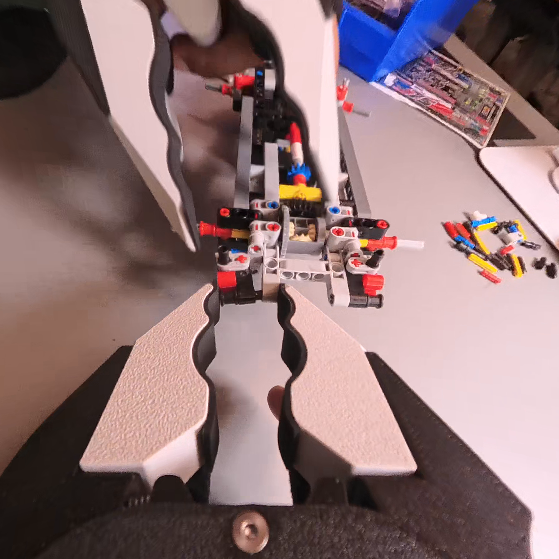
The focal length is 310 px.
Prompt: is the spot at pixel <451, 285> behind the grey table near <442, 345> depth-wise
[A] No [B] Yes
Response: [B]

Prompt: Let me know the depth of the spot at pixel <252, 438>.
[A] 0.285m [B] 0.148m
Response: [B]

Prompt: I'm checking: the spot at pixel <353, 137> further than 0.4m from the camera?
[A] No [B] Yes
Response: [A]

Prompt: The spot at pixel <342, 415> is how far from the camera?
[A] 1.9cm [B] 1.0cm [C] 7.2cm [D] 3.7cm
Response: [C]

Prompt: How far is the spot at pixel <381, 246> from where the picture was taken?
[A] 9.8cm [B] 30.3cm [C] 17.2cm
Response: [C]

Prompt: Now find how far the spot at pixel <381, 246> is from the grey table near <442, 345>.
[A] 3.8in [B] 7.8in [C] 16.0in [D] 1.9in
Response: [A]

